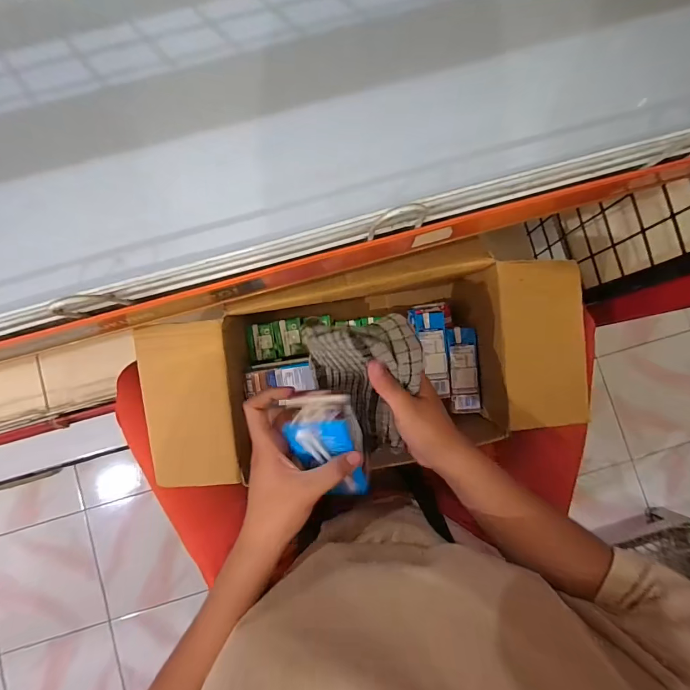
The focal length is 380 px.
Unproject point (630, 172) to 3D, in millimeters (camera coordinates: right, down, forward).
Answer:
(239, -144, 317)

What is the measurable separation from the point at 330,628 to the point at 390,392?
169 mm

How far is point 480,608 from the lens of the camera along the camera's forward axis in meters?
0.245

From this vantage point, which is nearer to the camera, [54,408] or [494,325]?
[494,325]

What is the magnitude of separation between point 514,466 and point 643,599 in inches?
5.90

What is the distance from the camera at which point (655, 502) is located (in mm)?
1033

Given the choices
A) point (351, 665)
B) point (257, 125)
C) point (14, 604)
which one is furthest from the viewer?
point (14, 604)

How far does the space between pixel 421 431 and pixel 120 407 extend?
0.373 metres

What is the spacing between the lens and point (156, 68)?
308 mm

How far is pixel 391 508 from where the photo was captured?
0.454m

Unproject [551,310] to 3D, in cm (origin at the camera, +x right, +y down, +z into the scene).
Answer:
(22.9, -3.8, 42.0)

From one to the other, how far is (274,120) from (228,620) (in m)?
0.402

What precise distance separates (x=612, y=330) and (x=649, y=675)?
1049 mm

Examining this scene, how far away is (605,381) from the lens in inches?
42.68

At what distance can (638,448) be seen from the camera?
3.407 ft

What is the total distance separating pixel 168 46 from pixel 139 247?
17.0cm

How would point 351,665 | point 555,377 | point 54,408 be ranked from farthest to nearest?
1. point 54,408
2. point 555,377
3. point 351,665

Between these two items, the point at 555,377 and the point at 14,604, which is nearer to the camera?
the point at 555,377

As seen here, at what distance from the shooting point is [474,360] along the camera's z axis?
48.2 centimetres

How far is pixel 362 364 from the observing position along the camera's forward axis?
1.045 feet

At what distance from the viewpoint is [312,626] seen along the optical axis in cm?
25.0

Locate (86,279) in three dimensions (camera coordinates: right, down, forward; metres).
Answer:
(-0.211, -0.053, 0.304)

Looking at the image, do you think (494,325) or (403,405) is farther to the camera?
(494,325)
